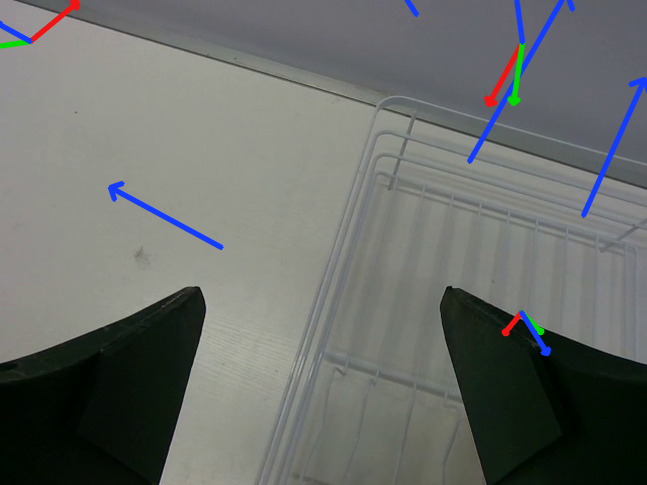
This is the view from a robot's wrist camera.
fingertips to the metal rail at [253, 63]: 430 mm
